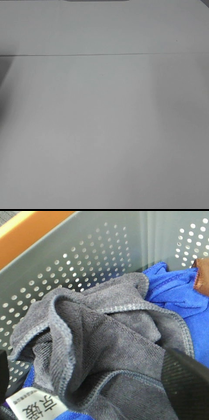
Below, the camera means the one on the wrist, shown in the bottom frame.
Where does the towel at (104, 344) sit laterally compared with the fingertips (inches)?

Close to 0.6 inches right.

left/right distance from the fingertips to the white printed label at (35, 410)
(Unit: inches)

1.1 inches left or so.

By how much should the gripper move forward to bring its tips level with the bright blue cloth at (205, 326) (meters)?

0.088 meters more.

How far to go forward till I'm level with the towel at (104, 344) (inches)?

About 1.5 inches, forward only.

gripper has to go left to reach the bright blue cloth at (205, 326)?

No.

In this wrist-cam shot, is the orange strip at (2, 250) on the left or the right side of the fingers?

Looks like left.

